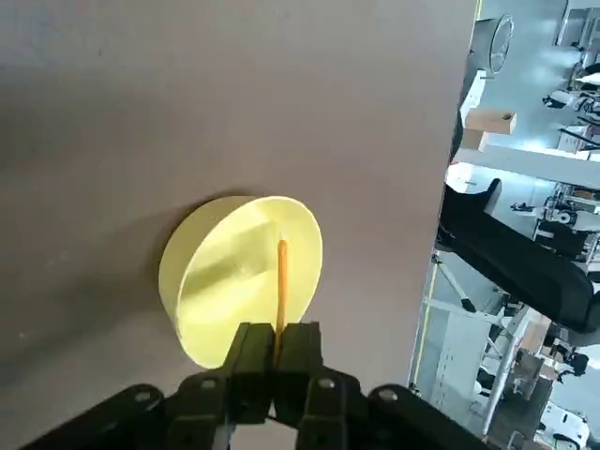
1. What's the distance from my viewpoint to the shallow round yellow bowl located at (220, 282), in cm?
Approx. 26.6 cm.
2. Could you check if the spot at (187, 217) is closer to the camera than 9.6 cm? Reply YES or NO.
NO.
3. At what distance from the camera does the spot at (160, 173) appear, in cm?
Approx. 21.0 cm.
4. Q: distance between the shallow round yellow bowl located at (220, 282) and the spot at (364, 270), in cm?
Approx. 20.9 cm.
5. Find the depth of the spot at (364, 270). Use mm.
Approx. 427 mm.
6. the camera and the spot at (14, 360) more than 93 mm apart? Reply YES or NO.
YES.
